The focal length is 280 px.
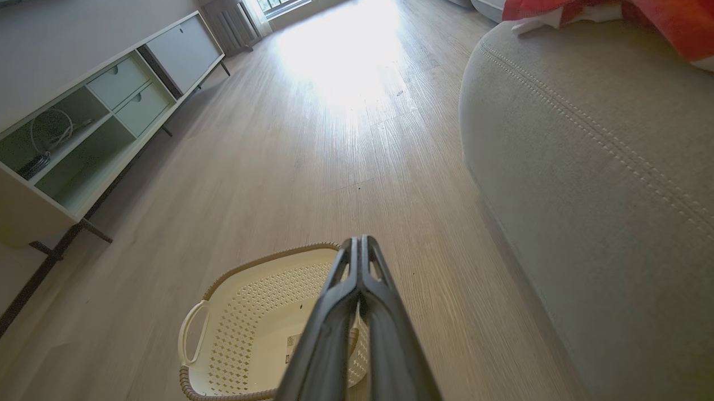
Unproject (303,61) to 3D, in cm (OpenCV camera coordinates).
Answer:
(-37.9, -99.5, 197.7)

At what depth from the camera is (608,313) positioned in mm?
220

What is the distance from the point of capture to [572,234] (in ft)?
0.820

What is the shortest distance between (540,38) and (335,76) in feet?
4.419

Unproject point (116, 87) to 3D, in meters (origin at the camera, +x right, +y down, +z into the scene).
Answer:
(-1.171, -0.551, 1.317)

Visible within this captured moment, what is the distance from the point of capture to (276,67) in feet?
6.977

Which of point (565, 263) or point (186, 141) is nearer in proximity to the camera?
point (565, 263)

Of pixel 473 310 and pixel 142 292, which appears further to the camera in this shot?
pixel 142 292

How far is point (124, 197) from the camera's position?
4.675 ft

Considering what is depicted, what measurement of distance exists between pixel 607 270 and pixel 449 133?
2.258ft

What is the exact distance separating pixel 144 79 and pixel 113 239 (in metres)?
0.916

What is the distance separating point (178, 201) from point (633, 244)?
53.79 inches

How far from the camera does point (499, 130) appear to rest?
0.352 metres

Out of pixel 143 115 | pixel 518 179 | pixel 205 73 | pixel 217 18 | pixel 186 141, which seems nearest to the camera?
pixel 518 179

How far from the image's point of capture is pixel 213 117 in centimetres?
180.5

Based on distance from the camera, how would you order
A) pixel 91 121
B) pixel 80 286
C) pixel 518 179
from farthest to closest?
pixel 91 121
pixel 80 286
pixel 518 179

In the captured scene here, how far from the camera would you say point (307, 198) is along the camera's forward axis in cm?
86.9

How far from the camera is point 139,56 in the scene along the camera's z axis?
4.898 ft

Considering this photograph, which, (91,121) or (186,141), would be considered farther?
(186,141)

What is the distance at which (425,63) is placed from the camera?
4.055 feet

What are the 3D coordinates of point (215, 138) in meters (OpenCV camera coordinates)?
(-0.776, -0.339, 1.525)

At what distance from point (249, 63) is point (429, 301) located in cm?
273.6

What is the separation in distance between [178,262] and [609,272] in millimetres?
1025
